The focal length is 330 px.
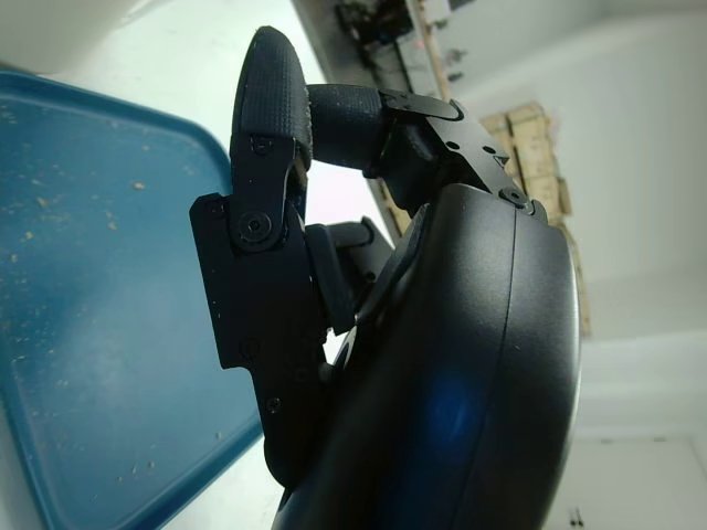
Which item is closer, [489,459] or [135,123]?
[489,459]

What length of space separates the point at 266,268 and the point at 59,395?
0.154m

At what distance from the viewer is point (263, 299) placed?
0.075 meters

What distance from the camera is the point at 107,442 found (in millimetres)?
167

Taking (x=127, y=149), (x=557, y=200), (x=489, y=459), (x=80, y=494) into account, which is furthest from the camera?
(x=557, y=200)

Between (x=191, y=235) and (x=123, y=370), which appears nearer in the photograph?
(x=123, y=370)

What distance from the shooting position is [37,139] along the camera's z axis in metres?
0.169

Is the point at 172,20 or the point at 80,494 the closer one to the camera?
the point at 80,494

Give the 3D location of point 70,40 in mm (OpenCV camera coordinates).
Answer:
(-132, -106, 155)

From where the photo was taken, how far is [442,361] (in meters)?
0.058

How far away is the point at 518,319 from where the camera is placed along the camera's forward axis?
0.210 ft

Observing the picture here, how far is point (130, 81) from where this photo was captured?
228mm

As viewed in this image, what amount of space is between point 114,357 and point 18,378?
4.1cm

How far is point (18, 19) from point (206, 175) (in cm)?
13.5

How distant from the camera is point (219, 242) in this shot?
0.249 feet

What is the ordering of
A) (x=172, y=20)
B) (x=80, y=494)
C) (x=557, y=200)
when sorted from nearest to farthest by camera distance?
1. (x=80, y=494)
2. (x=172, y=20)
3. (x=557, y=200)

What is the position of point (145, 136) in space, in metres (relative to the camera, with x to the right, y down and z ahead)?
(-0.135, -0.085, 0.225)

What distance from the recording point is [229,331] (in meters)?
0.075

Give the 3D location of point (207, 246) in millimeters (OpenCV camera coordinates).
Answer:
(-31, -3, 76)

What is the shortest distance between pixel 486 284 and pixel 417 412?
0.092ft

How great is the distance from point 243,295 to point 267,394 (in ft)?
0.075

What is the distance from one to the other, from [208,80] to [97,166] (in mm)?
146

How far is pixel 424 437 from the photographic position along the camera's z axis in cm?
5.5
